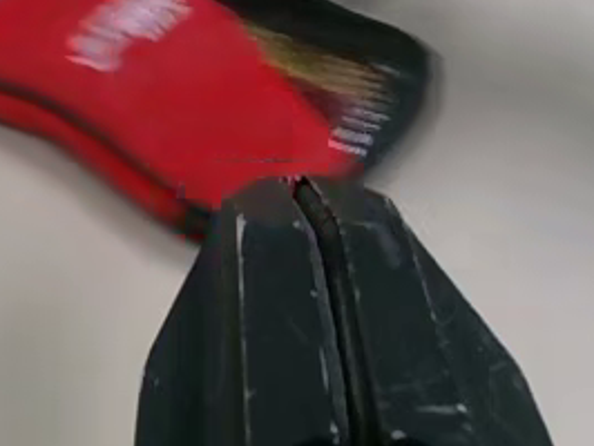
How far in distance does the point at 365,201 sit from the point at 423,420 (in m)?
0.027

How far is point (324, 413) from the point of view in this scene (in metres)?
0.063

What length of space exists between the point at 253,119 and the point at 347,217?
0.617ft

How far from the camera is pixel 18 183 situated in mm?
265

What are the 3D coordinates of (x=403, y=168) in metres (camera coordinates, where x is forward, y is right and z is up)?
(0.286, 0.034, 0.018)

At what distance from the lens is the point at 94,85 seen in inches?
10.22

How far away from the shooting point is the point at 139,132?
25.3 centimetres

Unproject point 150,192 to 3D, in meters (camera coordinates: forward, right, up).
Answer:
(0.248, -0.042, 0.009)

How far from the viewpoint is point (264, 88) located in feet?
0.900

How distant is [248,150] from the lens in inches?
10.14

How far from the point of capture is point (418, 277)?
0.076m

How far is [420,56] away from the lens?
0.305 metres

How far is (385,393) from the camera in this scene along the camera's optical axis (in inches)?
2.53

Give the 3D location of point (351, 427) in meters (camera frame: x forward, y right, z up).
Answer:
(0.064, 0.004, -0.014)

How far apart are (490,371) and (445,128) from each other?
241 mm
